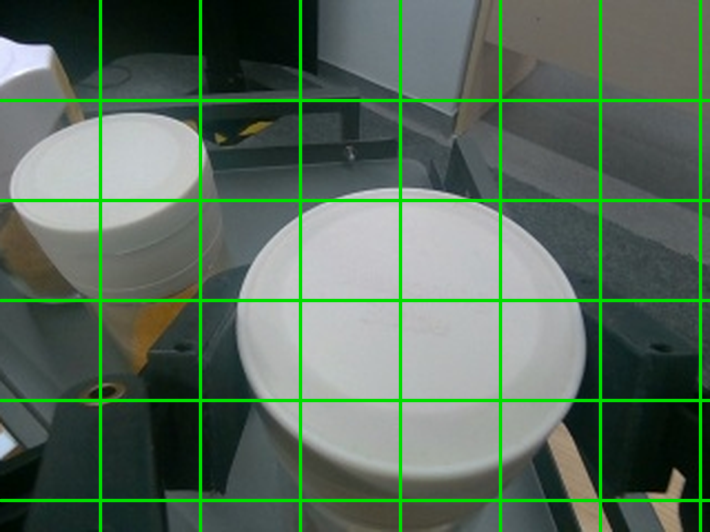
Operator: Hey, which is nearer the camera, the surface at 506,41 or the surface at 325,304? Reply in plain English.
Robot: For the surface at 506,41 versus the surface at 325,304, closer to the camera is the surface at 325,304.
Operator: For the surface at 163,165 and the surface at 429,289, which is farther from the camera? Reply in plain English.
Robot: Of the surface at 163,165 and the surface at 429,289, the one with the larger depth is the surface at 163,165.
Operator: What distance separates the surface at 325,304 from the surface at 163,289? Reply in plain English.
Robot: Straight-line distance, the surface at 325,304 to the surface at 163,289: 9.4 cm.
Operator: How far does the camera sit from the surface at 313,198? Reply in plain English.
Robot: In camera coordinates, the surface at 313,198 has a depth of 38.9 cm.
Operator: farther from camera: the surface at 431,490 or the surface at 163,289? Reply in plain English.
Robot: Measured from the camera, the farther of the surface at 431,490 and the surface at 163,289 is the surface at 163,289.
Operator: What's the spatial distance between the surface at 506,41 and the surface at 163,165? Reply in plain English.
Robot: The segment joining the surface at 506,41 and the surface at 163,165 has a length of 156.8 cm.
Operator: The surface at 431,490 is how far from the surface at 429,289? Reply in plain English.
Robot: A string stretched from the surface at 429,289 to the surface at 431,490 would measure 3.3 cm.
